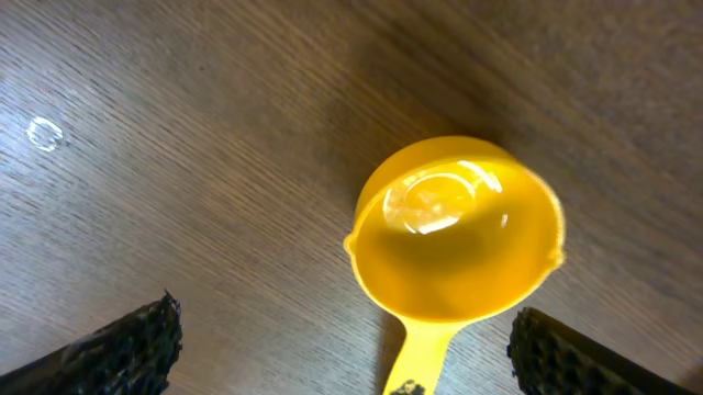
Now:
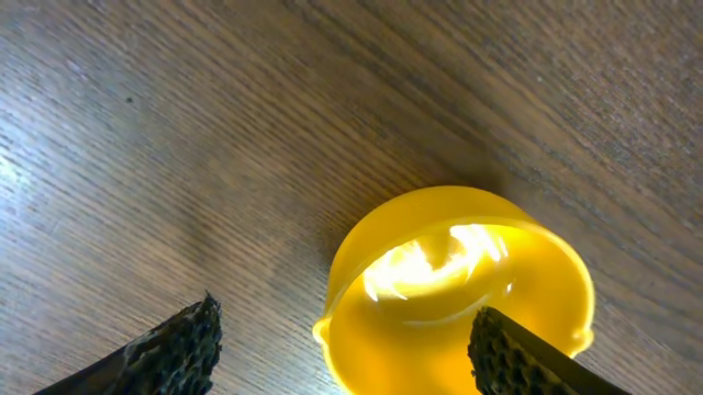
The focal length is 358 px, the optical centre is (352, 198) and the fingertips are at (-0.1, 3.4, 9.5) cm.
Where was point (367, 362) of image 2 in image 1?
[385, 278]
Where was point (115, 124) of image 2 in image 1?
[191, 88]
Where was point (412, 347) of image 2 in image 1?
[422, 270]
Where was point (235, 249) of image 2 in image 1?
[281, 189]
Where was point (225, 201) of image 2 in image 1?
[274, 150]
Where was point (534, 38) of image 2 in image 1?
[532, 12]
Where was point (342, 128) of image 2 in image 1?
[367, 91]
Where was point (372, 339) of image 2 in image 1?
[389, 262]
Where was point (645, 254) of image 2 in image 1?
[627, 201]
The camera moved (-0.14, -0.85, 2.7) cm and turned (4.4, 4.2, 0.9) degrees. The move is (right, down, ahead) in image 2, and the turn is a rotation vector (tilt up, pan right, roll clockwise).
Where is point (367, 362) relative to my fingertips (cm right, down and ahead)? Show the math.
In image 1: (385, 278)
Lens distortion: small
Without the rotation = (385, 278) rotated by (-4.4, -4.2, -0.9) degrees = (361, 307)
Disparity in y = 307 - 362 = -55 px
Pixels from centre = 307 - 198 = 109 px
Depth = (focal length · move down - pixels from centre · move ahead) / disparity = (358 · (-0.85) - 109 · 2.7) / (-55) = (-304.3 - 294.3) / (-55) = -598.6 / (-55) = 10.9 cm
Right of the camera = (x - centre x) · depth / focal length = (367 - 352) · 10.9 / 358 = 0.5 cm
Down from the camera = (y - centre y) · depth / focal length = (362 - 198) · 10.9 / 358 = 5.0 cm
Offset = (right, down, depth) - fingertips = (0.5, 5.0, 10.9) - (-0.1, 3.4, 9.5) = (0.6, 1.6, 1.4) cm
Between the fingers? no
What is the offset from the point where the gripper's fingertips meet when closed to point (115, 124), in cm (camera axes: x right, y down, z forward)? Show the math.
In image 1: (191, 88)
Lens distortion: small
Without the rotation = (191, 88) rotated by (-4.4, -4.2, -0.9) degrees = (160, 117)
Disparity in x = 160 - 115 = 45 px
Pixels from centre = 160 - 352 = -192 px
Depth = (focal length · move right - pixels from centre · move ahead) / disparity = (358 · (-0.14) - (-192) · 2.7) / 45 = (-50.12 - (-518.4)) / 45 = 468.28 / 45 = 10.4 cm
Right of the camera = (x - centre x) · depth / focal length = (115 - 352) · 10.4 / 358 = -6.9 cm
Down from the camera = (y - centre y) · depth / focal length = (124 - 198) · 10.4 / 358 = -2.1 cm
Offset = (right, down, depth) - fingertips = (-6.9, -2.1, 10.4) - (-0.1, 3.4, 9.5) = (-6.8, -5.5, 0.9) cm
Between the fingers? no
